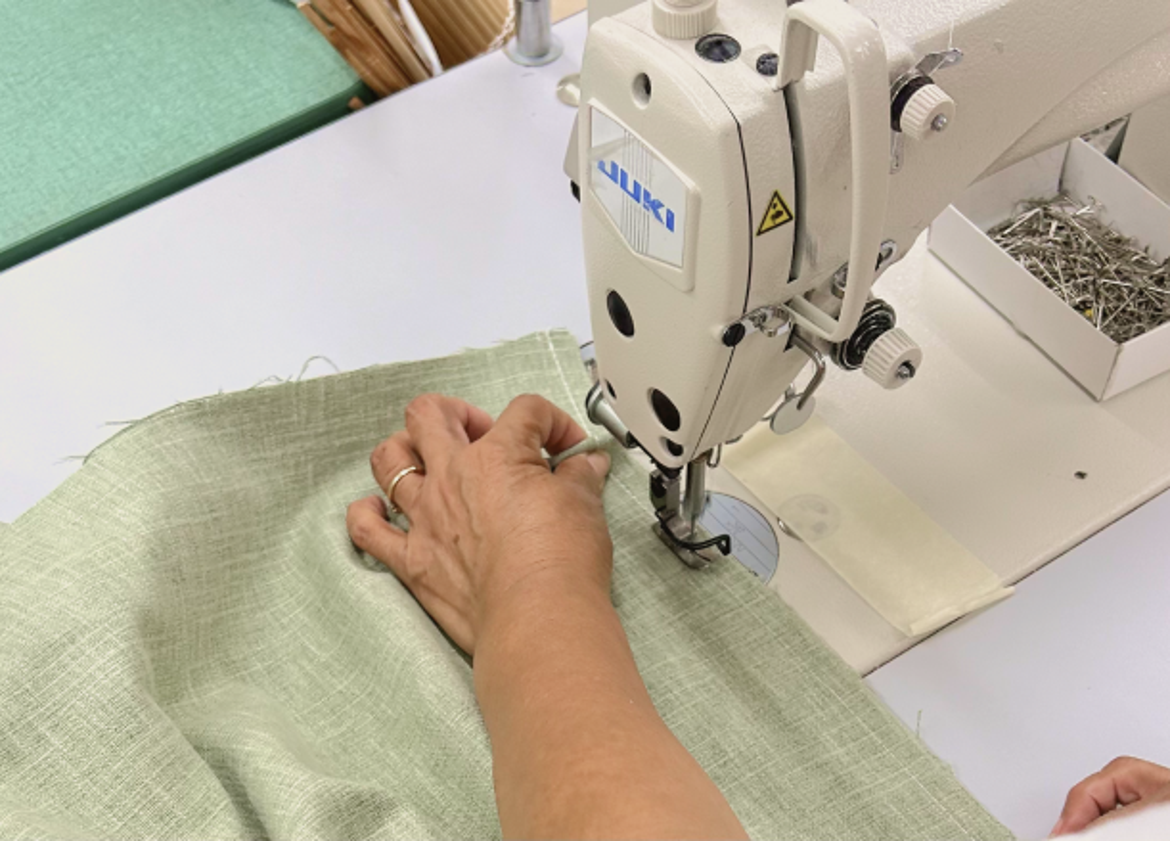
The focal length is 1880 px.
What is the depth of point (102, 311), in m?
0.854
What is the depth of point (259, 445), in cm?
73.7
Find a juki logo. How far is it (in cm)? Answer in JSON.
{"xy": [638, 192], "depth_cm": 60.2}
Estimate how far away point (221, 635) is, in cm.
70.3
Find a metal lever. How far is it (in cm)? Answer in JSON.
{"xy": [803, 399], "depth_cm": 66.4}
